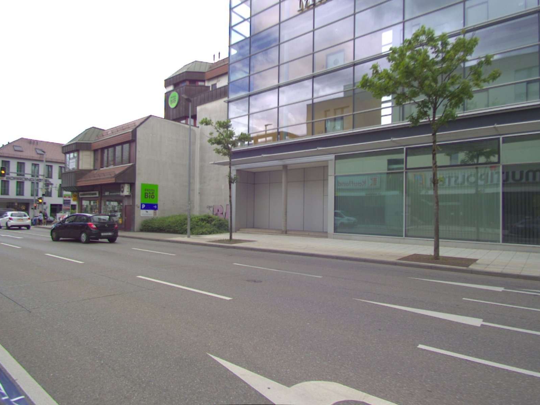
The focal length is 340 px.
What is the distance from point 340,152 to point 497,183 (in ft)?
23.4

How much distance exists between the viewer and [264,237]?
17.7 meters

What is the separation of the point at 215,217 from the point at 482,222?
15.4 metres

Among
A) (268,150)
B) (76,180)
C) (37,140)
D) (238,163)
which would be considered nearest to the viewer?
(268,150)

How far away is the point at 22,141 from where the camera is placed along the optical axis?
59.1m

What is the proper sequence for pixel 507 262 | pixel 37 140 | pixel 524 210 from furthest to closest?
1. pixel 37 140
2. pixel 524 210
3. pixel 507 262

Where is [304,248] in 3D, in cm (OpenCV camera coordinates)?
(132, 173, 1316)

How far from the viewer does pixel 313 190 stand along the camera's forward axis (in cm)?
2080

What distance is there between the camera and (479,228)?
45.3 ft

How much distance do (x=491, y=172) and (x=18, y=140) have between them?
71.1 meters

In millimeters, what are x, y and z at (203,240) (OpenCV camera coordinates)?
(-3275, 1820, 16356)

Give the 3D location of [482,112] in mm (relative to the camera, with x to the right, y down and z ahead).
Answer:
(8411, -3457, 13701)

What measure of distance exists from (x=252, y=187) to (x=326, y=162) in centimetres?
605

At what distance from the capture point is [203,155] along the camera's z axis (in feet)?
97.0

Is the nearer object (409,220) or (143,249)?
(143,249)

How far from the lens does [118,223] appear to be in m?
16.3

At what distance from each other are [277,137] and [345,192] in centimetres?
743

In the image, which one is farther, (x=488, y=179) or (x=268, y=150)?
(x=268, y=150)

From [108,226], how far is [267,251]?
26.5ft

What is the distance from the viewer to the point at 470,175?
45.8 feet

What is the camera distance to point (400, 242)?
1476 centimetres

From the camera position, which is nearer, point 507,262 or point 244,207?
point 507,262

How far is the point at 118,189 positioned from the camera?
87.8 ft
